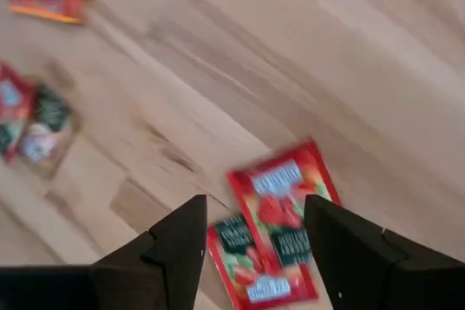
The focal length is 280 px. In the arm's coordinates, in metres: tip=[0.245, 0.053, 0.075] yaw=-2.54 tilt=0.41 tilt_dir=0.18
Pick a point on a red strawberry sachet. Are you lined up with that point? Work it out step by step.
Red strawberry sachet: pixel (260, 291)
Where the gripper would land: (297, 162)
Offset right in the image ≈ -0.022 m
Offset up in the image ≈ -0.098 m
Image right, in the arm's axes = (cos(yaw), sin(yaw)) = (cos(-2.54), sin(-2.54)) = (-0.824, -0.566)
Image up, in the arm's axes = (-sin(yaw), cos(yaw)) = (0.566, -0.824)
Move = offset right * image right + offset up * image up = -0.022 * (-0.824, -0.566) + (-0.098) * (0.566, -0.824) = (-0.037, 0.093) m
New position = tip + move = (0.245, 0.053) + (-0.037, 0.093) = (0.208, 0.146) m
Distance to move = sqrt((-0.037)^2 + 0.093^2) = 0.100 m
Lined up (within 0.02 m)? 0.100 >= 0.02, so no
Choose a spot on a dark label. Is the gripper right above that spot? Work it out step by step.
Dark label: pixel (290, 239)
Where the gripper would land: (297, 162)
Offset right in the image ≈ -0.002 m
Offset up in the image ≈ -0.052 m
Image right, in the arm's axes = (cos(yaw), sin(yaw)) = (cos(-2.54), sin(-2.54)) = (-0.824, -0.566)
Image up, in the arm's axes = (-sin(yaw), cos(yaw)) = (0.566, -0.824)
Move = offset right * image right + offset up * image up = -0.002 * (-0.824, -0.566) + (-0.052) * (0.566, -0.824) = (-0.028, 0.044) m
New position = tip + move = (0.245, 0.053) + (-0.028, 0.044) = (0.217, 0.097) m
Distance to move = sqrt((-0.028)^2 + 0.044^2) = 0.052 m
Lined up (within 0.02 m)? 0.052 >= 0.02, so no
